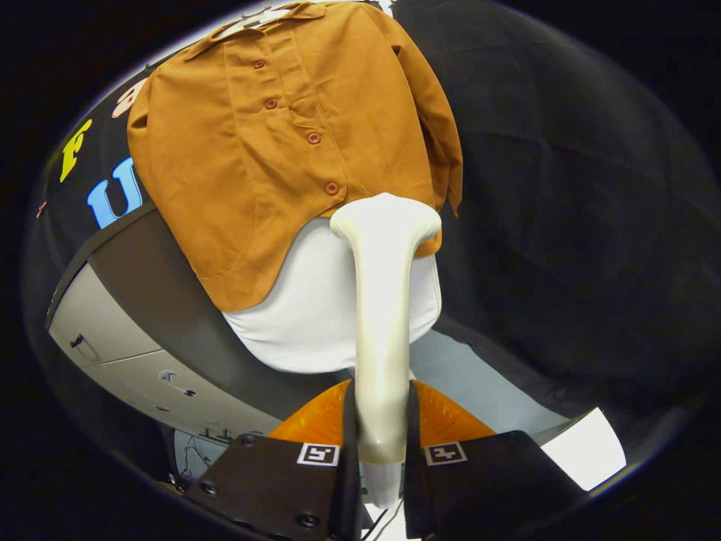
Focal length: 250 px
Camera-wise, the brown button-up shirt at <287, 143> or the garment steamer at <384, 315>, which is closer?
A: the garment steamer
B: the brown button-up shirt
A
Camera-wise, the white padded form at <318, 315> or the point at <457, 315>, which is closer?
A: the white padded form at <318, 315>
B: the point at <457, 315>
A
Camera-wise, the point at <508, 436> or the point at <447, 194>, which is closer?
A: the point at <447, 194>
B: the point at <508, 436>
B
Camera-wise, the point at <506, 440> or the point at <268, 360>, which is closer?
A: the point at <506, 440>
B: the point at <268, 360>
A
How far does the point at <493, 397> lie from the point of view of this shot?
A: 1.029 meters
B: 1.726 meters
A
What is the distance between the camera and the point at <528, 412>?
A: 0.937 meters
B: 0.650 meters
A
